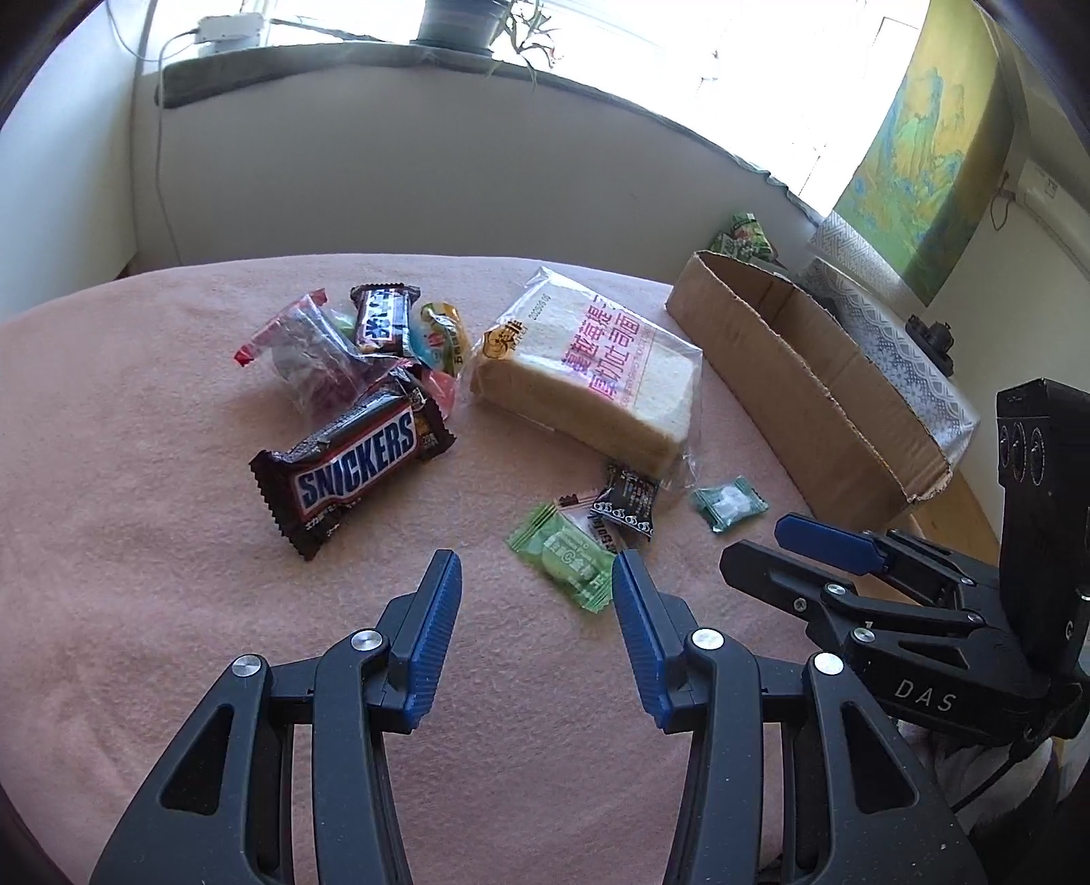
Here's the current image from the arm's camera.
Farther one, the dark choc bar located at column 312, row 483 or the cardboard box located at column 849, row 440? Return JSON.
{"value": "cardboard box"}
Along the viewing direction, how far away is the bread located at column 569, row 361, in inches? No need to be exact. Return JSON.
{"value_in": 7}
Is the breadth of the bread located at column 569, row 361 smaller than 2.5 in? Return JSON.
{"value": false}
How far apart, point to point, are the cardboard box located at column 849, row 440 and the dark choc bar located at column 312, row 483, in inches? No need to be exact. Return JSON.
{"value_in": 10}
